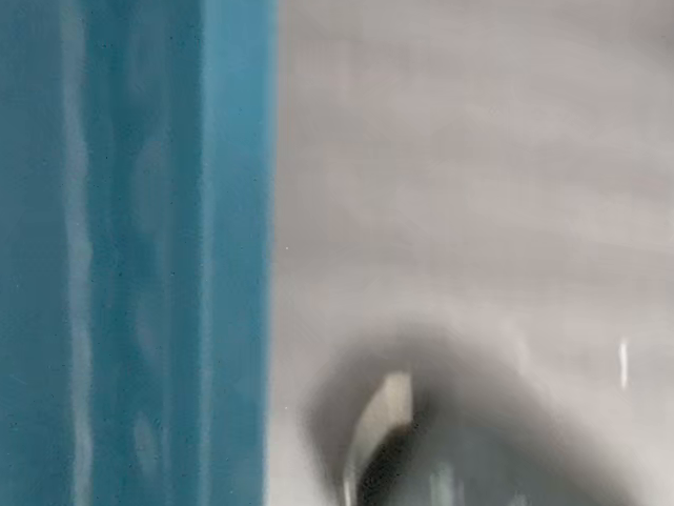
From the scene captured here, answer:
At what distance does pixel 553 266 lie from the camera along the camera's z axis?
14.1 cm

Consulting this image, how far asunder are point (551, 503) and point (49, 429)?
8.5 centimetres

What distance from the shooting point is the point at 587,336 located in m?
0.144

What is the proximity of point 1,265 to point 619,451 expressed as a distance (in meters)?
0.119

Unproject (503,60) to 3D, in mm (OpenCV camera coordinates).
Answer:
(26, -29, 136)

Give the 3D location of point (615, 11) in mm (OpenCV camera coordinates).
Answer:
(45, -37, 144)

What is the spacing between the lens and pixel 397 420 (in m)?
0.126

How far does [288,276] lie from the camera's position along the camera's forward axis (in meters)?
0.124

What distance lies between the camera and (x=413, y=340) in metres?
0.132

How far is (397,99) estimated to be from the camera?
13.0 cm

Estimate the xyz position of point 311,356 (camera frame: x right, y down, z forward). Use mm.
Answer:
(-5, 17, 125)

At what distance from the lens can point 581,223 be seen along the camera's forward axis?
5.62 inches

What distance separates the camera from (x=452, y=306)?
13.5cm

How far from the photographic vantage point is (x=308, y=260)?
12.5 cm
